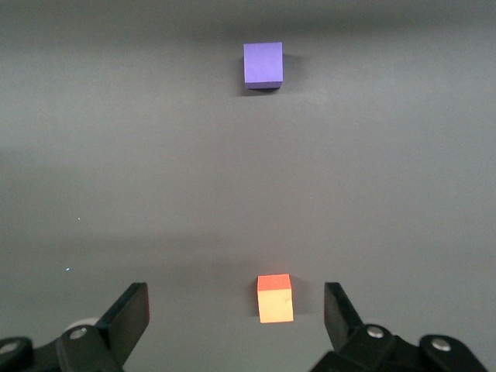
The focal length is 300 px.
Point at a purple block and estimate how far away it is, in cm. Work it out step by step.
Location: (263, 64)
Opposite edges: (263, 43), (263, 88)
Apparent size = 88 − 43 = 45 px
Actual size ≈ 6.9 cm
Distance = focal length × actual size ÷ apparent size = 300 × 6.9 ÷ 45 = 46.0 cm
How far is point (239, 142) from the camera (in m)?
0.547
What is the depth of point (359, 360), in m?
0.087
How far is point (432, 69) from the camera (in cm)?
51.2
